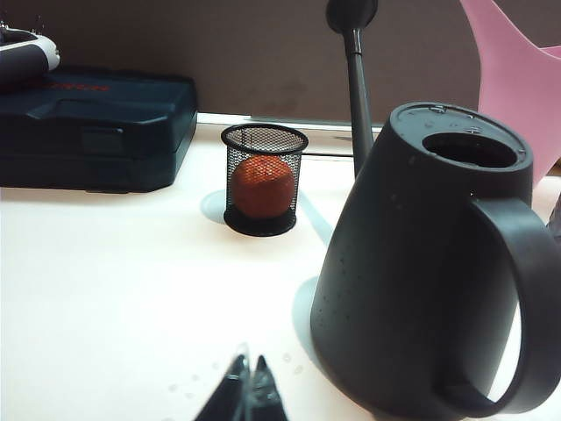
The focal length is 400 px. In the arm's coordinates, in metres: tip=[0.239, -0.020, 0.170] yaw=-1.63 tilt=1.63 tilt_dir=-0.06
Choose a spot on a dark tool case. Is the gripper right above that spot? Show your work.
Dark tool case: at (92, 127)
Spot straight below the gripper: below the picture
Gap right in the picture ≈ -0.208 m
Gap up in the picture ≈ 0.365 m
Picture right, in the arm's axes = (cos(yaw), sin(yaw)) = (cos(-1.63), sin(-1.63)) = (-0.059, -0.998)
Picture up, in the arm's axes = (-sin(yaw), cos(yaw)) = (0.998, -0.059)
Move = gap right · picture right + gap up · picture up = -0.208 · (-0.059, -0.998) + 0.365 · (0.998, -0.059) = (0.377, 0.186) m
New position = tip + move = (0.239, -0.020) + (0.377, 0.186) = (0.616, 0.166) m
Length of the move = √(0.377² + 0.186²) = 0.420 m
Lined up (within 0.02 m)? 0.420 ≥ 0.02, so no
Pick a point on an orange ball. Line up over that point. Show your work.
Orange ball: at (262, 180)
Spot straight below the gripper: below the picture
Gap right in the picture ≈ -0.016 m
Gap up in the picture ≈ 0.307 m
Picture right, in the arm's axes = (cos(yaw), sin(yaw)) = (cos(-1.63), sin(-1.63)) = (-0.059, -0.998)
Picture up, in the arm's axes = (-sin(yaw), cos(yaw)) = (0.998, -0.059)
Move = gap right · picture right + gap up · picture up = -0.016 · (-0.059, -0.998) + 0.307 · (0.998, -0.059) = (0.307, -0.002) m
New position = tip + move = (0.239, -0.020) + (0.307, -0.002) = (0.546, -0.022) m
Length of the move = √(0.307² + (-0.002)²) = 0.307 m
Lined up before moving (within 0.02 m)? 0.307 ≥ 0.02, so no
